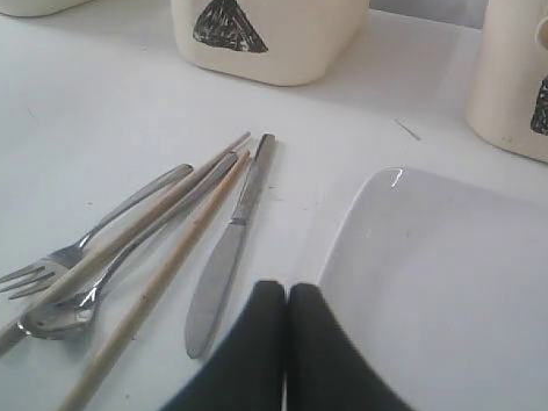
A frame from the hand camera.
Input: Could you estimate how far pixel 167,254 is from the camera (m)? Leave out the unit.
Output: 0.373
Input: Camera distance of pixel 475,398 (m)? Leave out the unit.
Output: 0.301
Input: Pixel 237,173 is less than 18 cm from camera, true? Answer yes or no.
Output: No
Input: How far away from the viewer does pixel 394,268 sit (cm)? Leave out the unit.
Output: 37.1
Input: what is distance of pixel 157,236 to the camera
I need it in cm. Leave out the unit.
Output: 39.0
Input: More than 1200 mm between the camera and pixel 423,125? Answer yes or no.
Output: No
